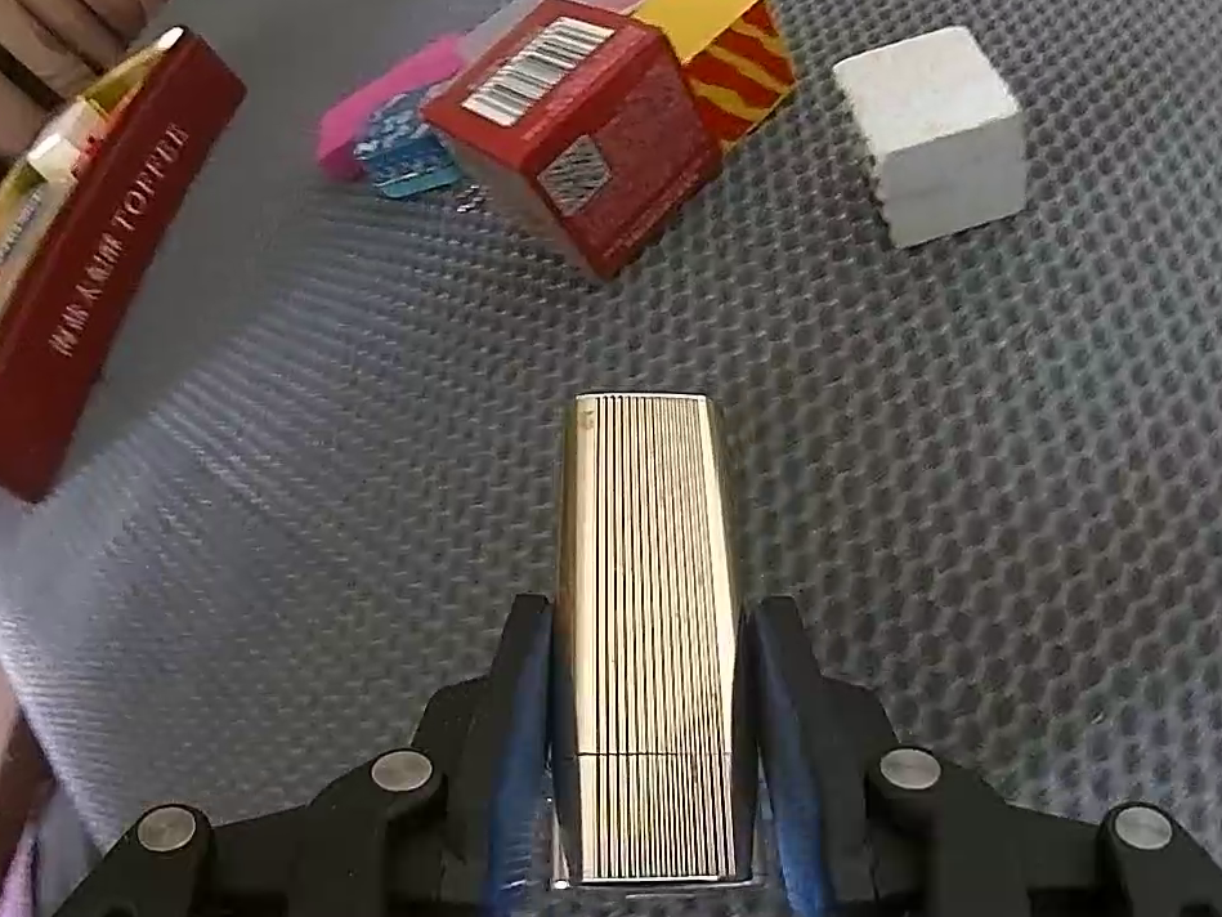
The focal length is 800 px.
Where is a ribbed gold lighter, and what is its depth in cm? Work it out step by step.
Position in the image: (652, 638)
Endpoints: (555, 640), (739, 640)
Size in the image = 739 - 555 = 184 px
Actual size: about 2.6 cm
Distance = focal length * actual size / size in the image = 800 * 2.6 / 184 = 11.3 cm
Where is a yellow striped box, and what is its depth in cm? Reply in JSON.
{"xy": [732, 56], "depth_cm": 18.3}
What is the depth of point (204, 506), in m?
0.220
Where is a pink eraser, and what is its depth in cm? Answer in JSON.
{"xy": [349, 133], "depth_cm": 24.6}
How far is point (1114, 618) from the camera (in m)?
0.123
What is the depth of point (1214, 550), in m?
0.119
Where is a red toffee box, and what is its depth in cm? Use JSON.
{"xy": [101, 276], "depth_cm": 27.9}
